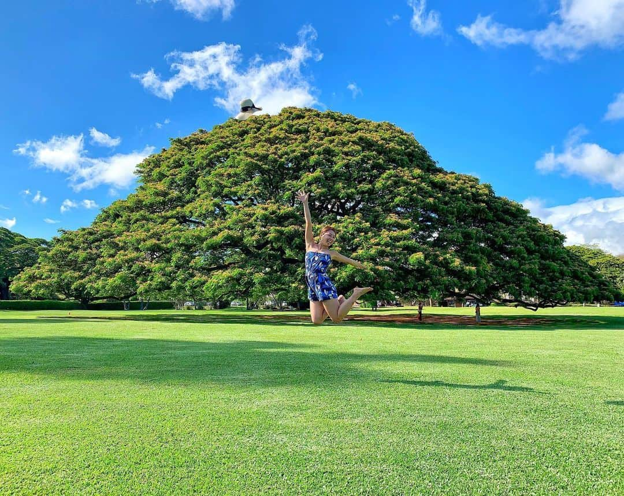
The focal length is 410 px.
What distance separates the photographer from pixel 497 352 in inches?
374

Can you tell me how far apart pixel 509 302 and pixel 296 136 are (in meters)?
14.8

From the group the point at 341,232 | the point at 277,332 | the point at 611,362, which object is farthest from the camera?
the point at 341,232

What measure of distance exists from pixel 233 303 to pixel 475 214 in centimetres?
5975

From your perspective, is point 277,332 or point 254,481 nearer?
point 254,481

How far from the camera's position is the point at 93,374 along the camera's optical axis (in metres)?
6.46

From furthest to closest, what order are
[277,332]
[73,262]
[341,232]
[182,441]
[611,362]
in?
[73,262]
[341,232]
[277,332]
[611,362]
[182,441]

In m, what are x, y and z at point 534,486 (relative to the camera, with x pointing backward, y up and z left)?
(-3.03, -1.76, -1.64)

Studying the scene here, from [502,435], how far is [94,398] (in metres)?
4.63

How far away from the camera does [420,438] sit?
12.6 feet

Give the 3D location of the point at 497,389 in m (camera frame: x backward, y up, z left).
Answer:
(-5.70, -1.96, -2.57)

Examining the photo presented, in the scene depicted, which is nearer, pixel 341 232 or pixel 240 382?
pixel 240 382

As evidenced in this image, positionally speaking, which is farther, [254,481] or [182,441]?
[182,441]

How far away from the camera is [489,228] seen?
22.7 meters

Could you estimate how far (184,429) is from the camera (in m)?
3.98

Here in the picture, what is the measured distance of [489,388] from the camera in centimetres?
573

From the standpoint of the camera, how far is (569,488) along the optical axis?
3.01 m

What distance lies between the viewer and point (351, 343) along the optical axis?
1124cm

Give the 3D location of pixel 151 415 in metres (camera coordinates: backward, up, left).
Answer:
(-4.38, -1.79, 1.71)

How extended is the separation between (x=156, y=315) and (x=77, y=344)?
22.4 meters

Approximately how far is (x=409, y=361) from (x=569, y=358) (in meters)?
3.57

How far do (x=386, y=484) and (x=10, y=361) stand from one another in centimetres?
772

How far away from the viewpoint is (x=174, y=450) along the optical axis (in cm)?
352
